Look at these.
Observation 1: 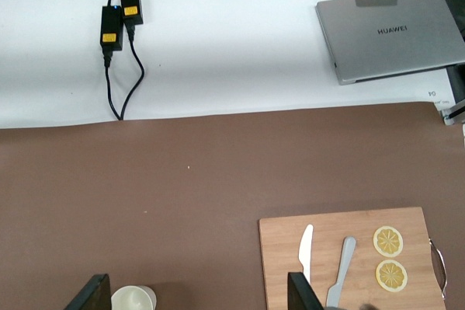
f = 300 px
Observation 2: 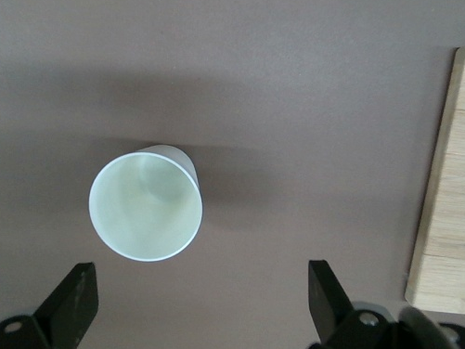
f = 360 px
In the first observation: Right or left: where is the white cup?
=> left
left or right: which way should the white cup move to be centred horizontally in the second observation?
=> right
